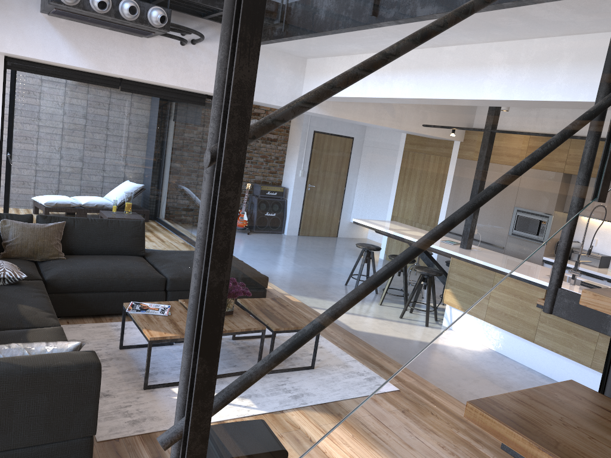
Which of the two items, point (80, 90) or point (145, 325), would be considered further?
point (80, 90)

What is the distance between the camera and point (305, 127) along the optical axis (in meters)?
0.65

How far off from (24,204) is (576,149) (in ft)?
21.5

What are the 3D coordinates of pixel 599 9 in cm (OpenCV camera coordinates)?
(50, -39, 91)

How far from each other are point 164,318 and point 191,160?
347 cm

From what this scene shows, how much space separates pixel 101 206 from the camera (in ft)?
21.4

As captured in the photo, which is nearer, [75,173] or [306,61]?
[306,61]

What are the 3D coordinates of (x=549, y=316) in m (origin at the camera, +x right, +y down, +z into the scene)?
(2.34, 0.77, 5.07)

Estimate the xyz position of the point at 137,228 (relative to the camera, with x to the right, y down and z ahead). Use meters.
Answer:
(-1.62, -0.09, 5.10)

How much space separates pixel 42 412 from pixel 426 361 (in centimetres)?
365

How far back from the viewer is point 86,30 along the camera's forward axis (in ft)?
16.8

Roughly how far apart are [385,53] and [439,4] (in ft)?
0.37

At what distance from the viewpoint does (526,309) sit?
5282 mm

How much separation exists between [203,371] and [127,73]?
17.7 ft

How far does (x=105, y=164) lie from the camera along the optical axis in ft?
21.1

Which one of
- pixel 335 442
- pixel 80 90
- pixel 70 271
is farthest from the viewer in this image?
pixel 80 90

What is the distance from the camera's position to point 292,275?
69 cm

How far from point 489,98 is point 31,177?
255 inches

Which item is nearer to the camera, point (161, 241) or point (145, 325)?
point (145, 325)

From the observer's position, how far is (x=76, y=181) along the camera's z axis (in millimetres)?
6374

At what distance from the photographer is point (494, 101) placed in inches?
32.3

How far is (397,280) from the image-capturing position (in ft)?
2.62

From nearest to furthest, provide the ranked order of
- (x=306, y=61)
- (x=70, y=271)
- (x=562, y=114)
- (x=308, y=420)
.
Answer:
1. (x=306, y=61)
2. (x=308, y=420)
3. (x=562, y=114)
4. (x=70, y=271)
